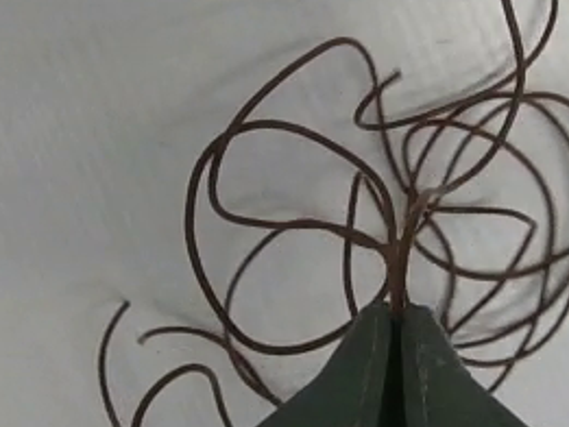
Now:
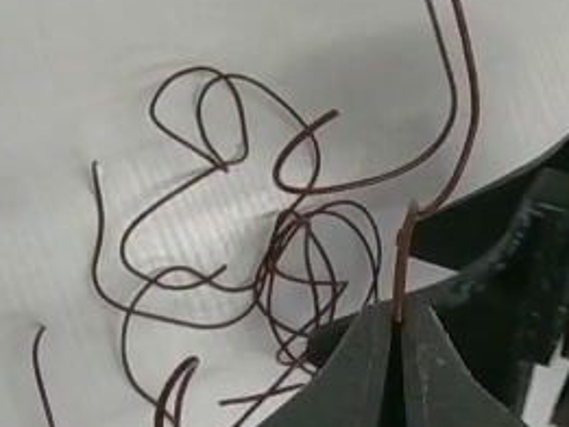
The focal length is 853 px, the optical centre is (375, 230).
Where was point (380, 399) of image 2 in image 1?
on the gripper
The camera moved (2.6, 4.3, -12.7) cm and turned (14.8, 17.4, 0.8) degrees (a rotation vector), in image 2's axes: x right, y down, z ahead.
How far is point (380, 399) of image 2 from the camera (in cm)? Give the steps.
Match in image 1: it moves with the camera, so can't triangulate
Estimated depth ≈ 9.8 cm
